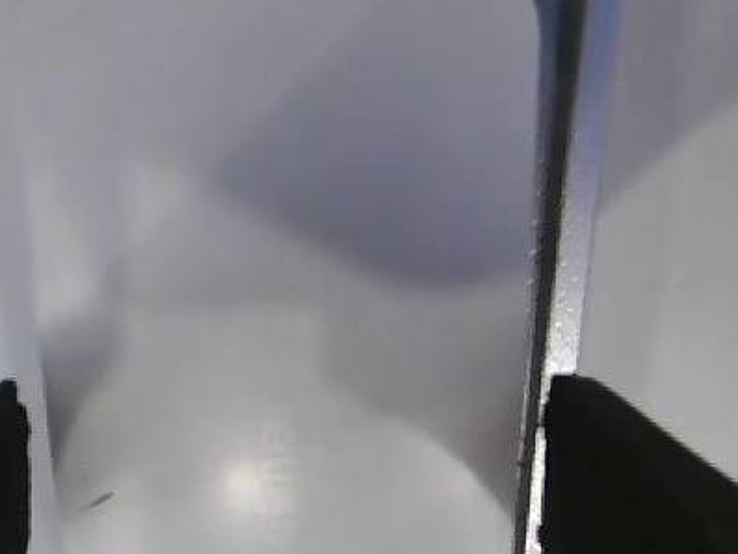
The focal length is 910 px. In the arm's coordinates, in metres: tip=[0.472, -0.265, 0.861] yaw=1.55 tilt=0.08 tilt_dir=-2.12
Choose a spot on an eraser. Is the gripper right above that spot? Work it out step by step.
Eraser: pixel (276, 300)
Spot straight below the gripper: (281, 420)
Gap right in the picture ≈ 0.000 m
Gap up in the picture ≈ 0.018 m
Picture right, in the arm's axes = (cos(yaw), sin(yaw)) = (cos(1.55), sin(1.55)) = (0.021, 1.000)
Picture up, in the arm's axes = (-sin(yaw), cos(yaw)) = (-1.000, 0.021)
Move = gap right × picture right + gap up × picture up = 0.000 × (0.021, 1.000) + 0.018 × (-1.000, 0.021) = (-0.018, 0.000) m
Goal = tip + move = (0.472, -0.265) + (-0.018, 0.000) = (0.454, -0.265) m
Length of the move = √((-0.018)² + 0.000²) = 0.018 m
Lined up (within 0.02 m)? 0.018 < 0.02, so yes
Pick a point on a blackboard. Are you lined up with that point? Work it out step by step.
Blackboard: pixel (285, 261)
Spot straight below the gripper: (281, 420)
Gap right in the picture ≈ 0.001 m
Gap up in the picture ≈ 0.023 m
Picture right, in the arm's axes = (cos(yaw), sin(yaw)) = (cos(1.55), sin(1.55)) = (0.021, 1.000)
Picture up, in the arm's axes = (-sin(yaw), cos(yaw)) = (-1.000, 0.021)
Move = gap right × picture right + gap up × picture up = 0.001 × (0.021, 1.000) + 0.023 × (-1.000, 0.021) = (-0.023, 0.001) m
Goal = tip + move = (0.472, -0.265) + (-0.023, 0.001) = (0.449, -0.264) m
Length of the move = √((-0.023)² + 0.001²) = 0.023 m
Lined up (within 0.02 m)? 0.023 ≥ 0.02, so no
